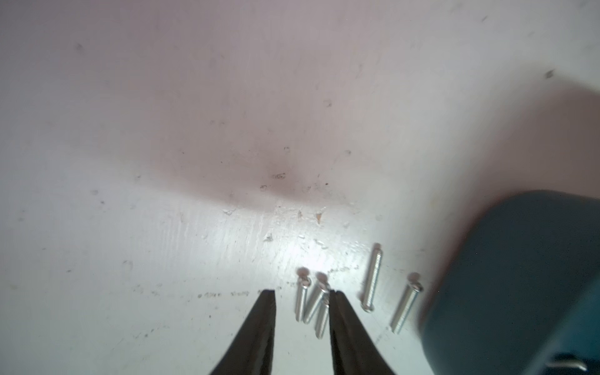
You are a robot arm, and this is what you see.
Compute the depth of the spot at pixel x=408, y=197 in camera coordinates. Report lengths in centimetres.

14 cm.

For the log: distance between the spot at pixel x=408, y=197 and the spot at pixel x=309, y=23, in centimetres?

11 cm.

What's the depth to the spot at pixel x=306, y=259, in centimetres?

14 cm.

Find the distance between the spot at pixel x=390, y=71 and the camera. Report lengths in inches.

5 in.

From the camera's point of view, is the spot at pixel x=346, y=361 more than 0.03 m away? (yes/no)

Yes.

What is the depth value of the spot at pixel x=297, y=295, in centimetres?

15 cm.

